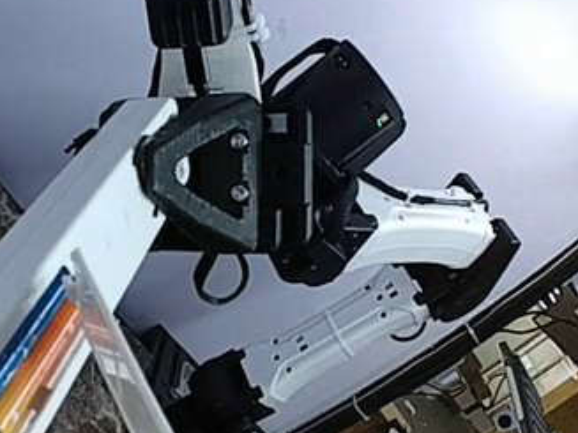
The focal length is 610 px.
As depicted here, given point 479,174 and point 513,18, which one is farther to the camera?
point 479,174

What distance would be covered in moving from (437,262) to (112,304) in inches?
15.59

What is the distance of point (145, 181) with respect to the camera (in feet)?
0.612

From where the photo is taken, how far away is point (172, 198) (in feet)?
0.652

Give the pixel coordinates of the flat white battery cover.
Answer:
(131, 373)

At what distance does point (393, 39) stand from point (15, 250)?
670mm

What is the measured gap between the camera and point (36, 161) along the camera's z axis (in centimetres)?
76.3

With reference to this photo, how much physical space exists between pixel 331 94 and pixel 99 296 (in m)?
0.227

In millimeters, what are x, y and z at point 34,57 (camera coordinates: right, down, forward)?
(-324, -205, 712)

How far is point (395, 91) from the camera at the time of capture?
0.757 metres

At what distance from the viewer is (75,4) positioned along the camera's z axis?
695 mm

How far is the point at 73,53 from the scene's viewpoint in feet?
2.344

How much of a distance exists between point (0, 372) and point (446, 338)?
0.834 metres

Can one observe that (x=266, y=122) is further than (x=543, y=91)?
No

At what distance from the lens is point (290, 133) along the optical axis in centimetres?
26.7

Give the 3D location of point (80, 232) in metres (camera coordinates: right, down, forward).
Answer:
(-0.054, 0.004, 0.150)

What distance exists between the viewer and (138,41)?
716mm
